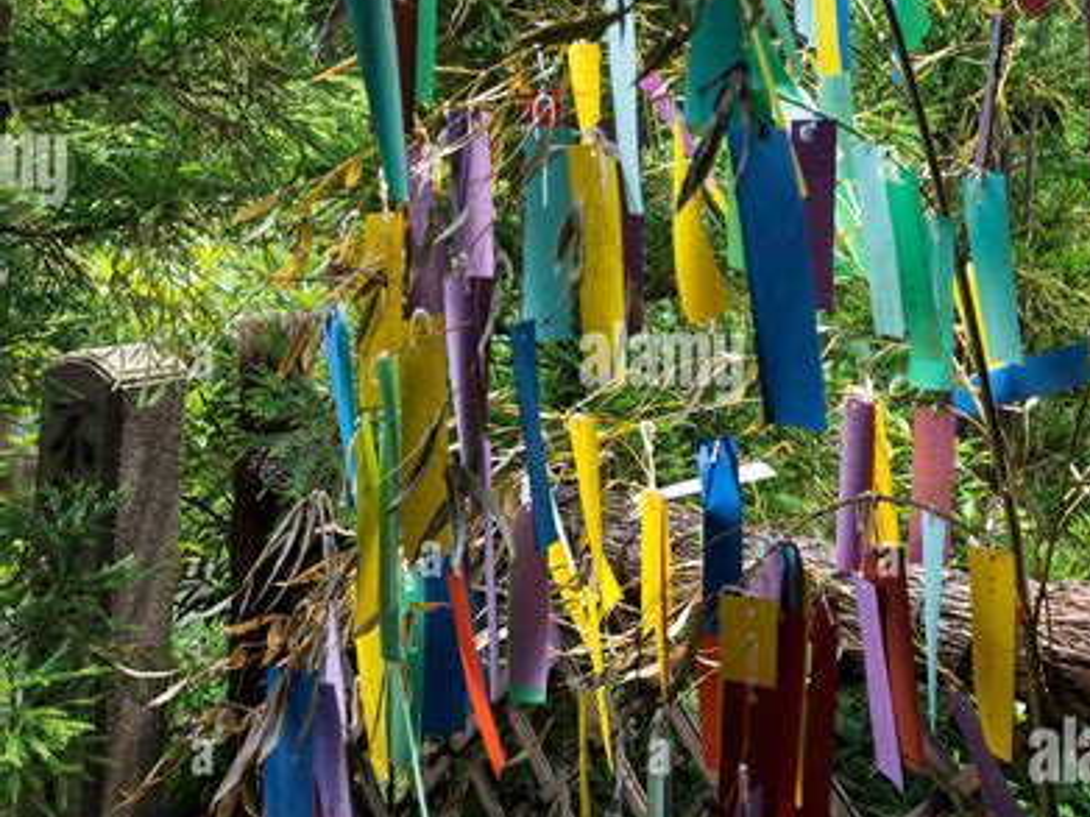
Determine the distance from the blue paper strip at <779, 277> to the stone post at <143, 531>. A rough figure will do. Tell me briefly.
Approximately 2.6 metres.
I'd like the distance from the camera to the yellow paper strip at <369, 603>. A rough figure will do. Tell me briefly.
2.3 metres.
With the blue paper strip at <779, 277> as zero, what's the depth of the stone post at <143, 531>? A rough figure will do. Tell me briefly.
2.4 metres.
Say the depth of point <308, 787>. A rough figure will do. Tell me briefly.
Looks like 2.6 metres.
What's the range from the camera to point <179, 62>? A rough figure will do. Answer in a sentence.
I'd say 4.4 metres.
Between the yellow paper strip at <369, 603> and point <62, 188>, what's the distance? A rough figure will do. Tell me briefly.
2.2 metres
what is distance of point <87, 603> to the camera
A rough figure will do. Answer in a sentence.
I'd say 4.3 metres.
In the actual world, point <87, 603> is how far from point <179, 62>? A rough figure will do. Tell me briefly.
About 0.9 metres, straight-line.
